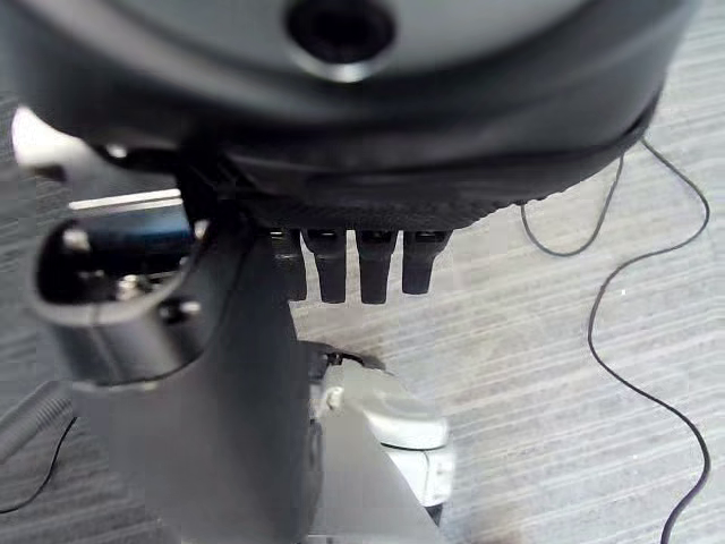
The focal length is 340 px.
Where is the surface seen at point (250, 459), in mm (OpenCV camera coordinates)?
(-23, 36, 71)

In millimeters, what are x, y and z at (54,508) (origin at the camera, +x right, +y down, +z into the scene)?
(-521, 377, 569)

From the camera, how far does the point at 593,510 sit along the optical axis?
1.794 feet

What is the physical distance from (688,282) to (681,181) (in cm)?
18.8

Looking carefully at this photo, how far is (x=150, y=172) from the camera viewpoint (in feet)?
0.171

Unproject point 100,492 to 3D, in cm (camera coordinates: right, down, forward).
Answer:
(-44.0, 34.8, 57.2)

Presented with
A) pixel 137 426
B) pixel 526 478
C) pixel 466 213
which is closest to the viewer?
pixel 137 426

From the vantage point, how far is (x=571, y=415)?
563mm

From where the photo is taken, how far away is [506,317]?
581 millimetres

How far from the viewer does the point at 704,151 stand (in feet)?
2.047

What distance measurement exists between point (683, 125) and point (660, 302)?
343 millimetres

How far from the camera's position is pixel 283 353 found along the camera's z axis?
8.3 centimetres

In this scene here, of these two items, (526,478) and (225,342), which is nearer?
(225,342)

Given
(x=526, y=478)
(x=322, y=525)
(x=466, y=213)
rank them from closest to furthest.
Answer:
1. (x=466, y=213)
2. (x=322, y=525)
3. (x=526, y=478)

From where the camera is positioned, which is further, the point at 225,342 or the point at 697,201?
the point at 697,201

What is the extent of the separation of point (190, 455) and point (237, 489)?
0.051 feet

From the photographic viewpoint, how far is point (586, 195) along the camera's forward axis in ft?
1.992

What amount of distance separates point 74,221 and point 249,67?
3.5 centimetres

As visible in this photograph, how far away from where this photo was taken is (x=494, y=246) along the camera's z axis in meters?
0.591

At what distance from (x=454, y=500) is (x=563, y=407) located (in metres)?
0.235

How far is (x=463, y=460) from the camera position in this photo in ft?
1.834

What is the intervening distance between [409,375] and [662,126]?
0.662 m

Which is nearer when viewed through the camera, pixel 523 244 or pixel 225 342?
pixel 225 342
